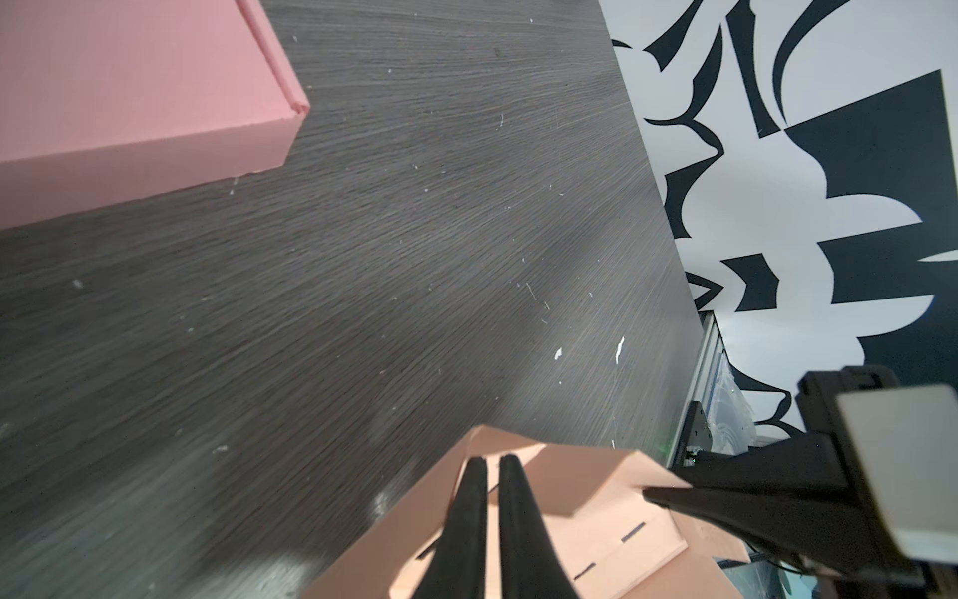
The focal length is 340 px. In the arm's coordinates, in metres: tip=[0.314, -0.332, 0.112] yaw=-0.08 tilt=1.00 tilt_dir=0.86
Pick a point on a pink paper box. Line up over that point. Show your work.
Pink paper box: pixel (154, 98)
Going straight down, the gripper lands at: (352, 443)
Error right in the picture: about -0.088 m
Error up in the picture: about 0.102 m
Picture right, in the arm's axes = (cos(yaw), sin(yaw)) = (cos(-0.08), sin(-0.08)) = (0.997, -0.080)
Picture up, in the arm's axes = (-sin(yaw), cos(yaw)) = (0.080, 0.997)
Move = error right * picture right + error up * picture up = -0.088 * (0.997, -0.080) + 0.102 * (0.080, 0.997) = (-0.080, 0.109) m
Target = tip + move = (0.314, -0.332) + (-0.080, 0.109) = (0.234, -0.223) m
Length of the move = sqrt((-0.080)^2 + 0.109^2) = 0.135 m
Lined up to begin with (within 0.02 m)? 0.135 >= 0.02, so no
